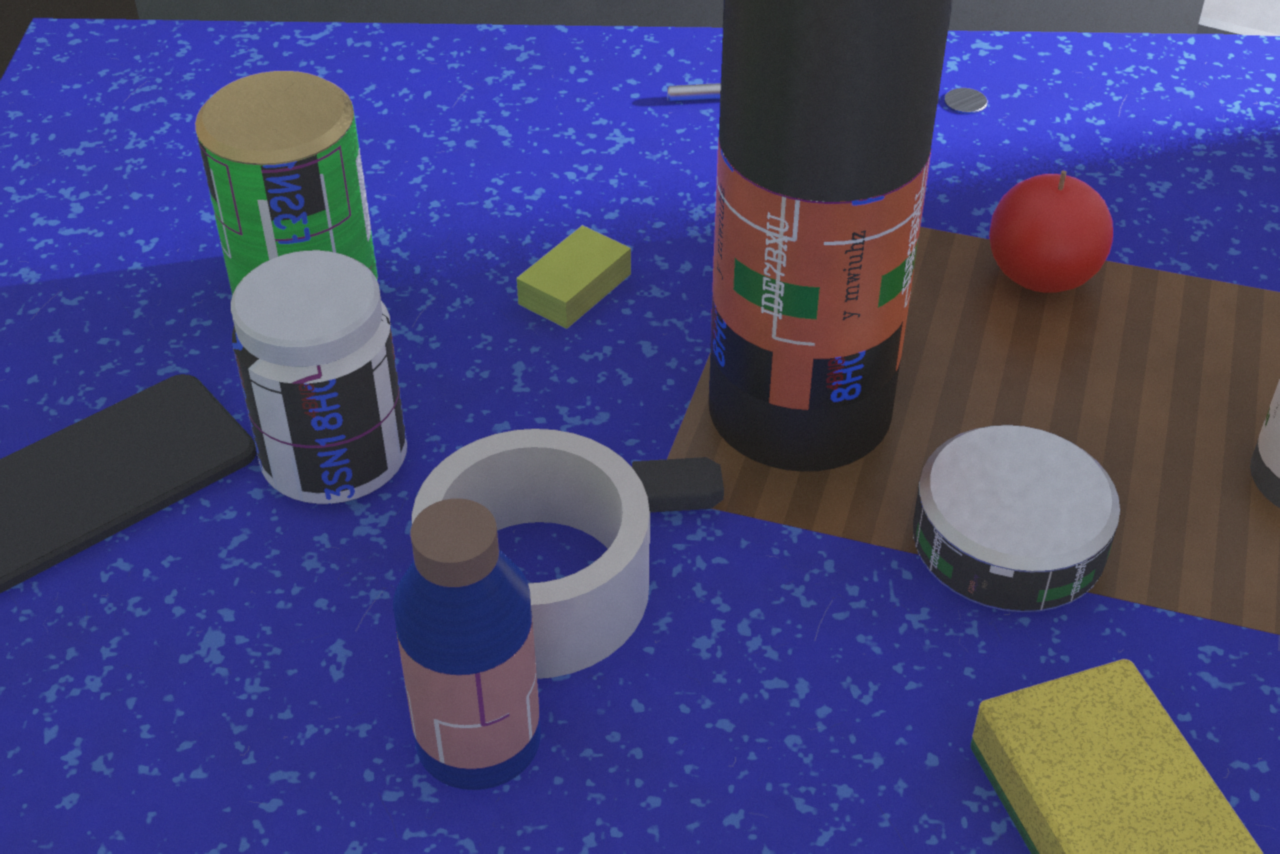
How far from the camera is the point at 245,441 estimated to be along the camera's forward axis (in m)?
0.784

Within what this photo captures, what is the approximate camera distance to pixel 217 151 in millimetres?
779

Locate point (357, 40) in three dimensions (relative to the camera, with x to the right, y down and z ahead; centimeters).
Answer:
(-17.4, -23.8, 104.2)

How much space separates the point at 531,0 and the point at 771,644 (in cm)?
72.0

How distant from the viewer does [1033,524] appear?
711mm

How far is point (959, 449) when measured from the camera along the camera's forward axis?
2.434ft

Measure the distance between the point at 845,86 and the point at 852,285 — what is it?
99 millimetres

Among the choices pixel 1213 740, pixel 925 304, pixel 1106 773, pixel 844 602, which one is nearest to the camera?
pixel 1106 773

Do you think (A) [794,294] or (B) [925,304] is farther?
(B) [925,304]

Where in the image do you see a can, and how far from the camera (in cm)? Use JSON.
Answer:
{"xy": [1015, 518], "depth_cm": 71.3}

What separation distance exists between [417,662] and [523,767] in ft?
0.262

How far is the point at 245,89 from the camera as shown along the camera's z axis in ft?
2.654

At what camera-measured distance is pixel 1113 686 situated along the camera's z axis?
0.659 metres

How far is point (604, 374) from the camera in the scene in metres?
0.828

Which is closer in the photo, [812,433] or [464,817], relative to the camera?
[464,817]

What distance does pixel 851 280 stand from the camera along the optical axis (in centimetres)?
70.2

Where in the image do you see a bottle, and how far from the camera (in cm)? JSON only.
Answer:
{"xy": [467, 649], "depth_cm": 59.9}

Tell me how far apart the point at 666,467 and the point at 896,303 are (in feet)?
0.417

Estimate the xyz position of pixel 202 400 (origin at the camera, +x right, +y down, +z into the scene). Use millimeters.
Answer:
(-208, -13, 804)
